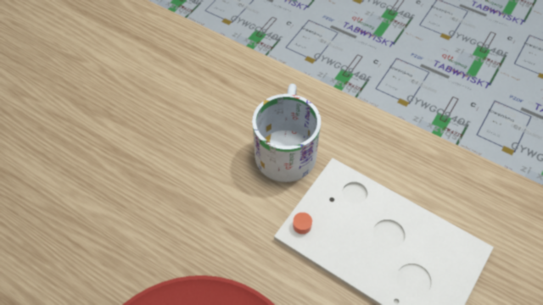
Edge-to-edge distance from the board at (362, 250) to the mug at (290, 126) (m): 0.014
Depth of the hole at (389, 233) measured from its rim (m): 0.005
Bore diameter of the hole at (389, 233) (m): 0.035
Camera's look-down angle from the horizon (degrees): 57
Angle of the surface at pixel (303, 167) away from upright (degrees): 1
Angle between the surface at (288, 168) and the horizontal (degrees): 89
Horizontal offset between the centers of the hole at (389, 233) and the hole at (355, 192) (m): 0.062
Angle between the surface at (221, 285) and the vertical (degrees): 63
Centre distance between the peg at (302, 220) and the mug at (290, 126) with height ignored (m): 0.100
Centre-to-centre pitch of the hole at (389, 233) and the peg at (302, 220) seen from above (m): 0.096
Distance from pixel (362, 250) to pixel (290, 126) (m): 0.179
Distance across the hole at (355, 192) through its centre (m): 0.029
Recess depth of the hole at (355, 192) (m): 0.006
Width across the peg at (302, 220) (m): 0.021
